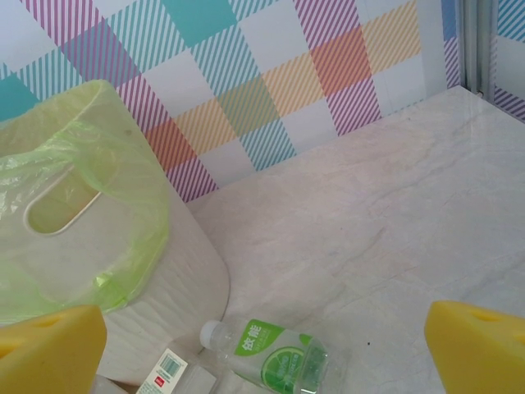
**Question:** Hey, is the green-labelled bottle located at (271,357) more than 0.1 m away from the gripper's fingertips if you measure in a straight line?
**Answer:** yes

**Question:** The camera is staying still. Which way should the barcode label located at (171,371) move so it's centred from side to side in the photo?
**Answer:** right

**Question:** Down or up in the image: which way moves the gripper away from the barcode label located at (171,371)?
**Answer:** up

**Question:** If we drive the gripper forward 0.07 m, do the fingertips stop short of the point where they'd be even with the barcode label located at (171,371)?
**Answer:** yes

